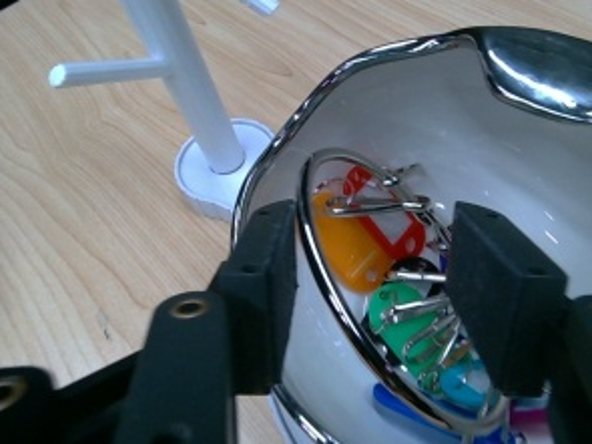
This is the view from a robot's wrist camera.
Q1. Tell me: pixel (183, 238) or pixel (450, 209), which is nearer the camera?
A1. pixel (450, 209)

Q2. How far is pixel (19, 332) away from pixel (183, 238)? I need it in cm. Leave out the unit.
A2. 9.2

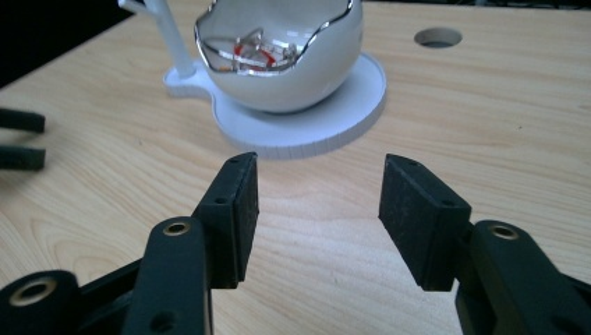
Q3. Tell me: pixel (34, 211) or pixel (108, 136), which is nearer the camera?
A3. pixel (34, 211)

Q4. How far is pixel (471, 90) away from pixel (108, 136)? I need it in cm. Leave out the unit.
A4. 36.5

